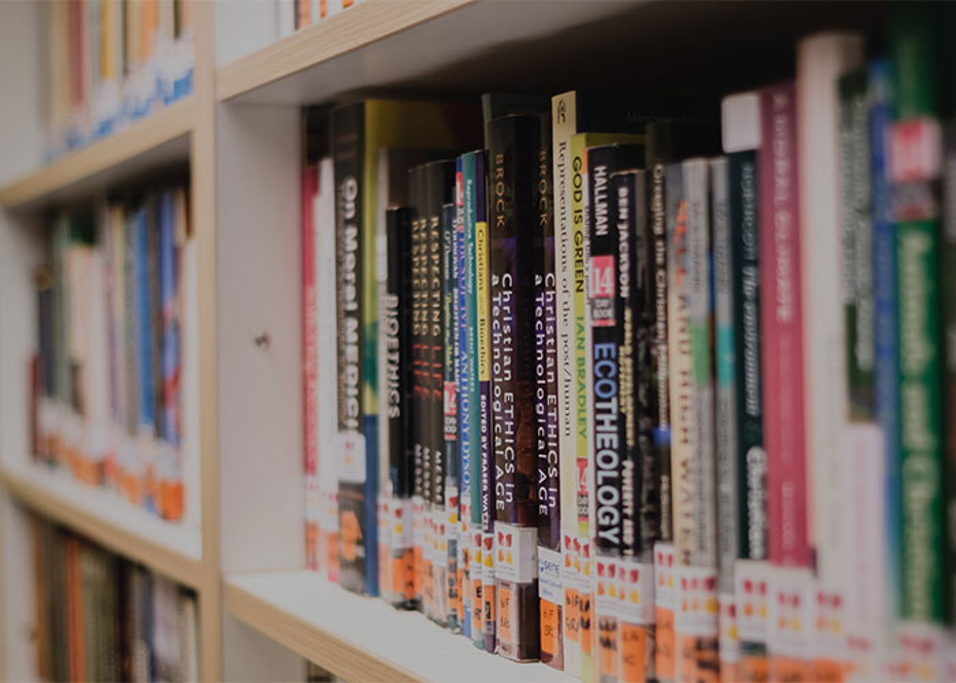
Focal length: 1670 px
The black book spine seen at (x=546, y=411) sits thirty inches from the camera.
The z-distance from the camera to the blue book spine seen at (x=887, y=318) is twenty-three inches.
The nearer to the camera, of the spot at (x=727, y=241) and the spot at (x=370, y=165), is the spot at (x=727, y=241).
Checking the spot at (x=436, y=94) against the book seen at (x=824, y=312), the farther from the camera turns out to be the spot at (x=436, y=94).
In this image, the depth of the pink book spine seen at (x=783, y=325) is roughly twenty-five inches.
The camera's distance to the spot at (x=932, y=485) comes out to twenty-three inches.
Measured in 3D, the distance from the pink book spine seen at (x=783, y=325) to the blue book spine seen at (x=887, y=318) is two inches.
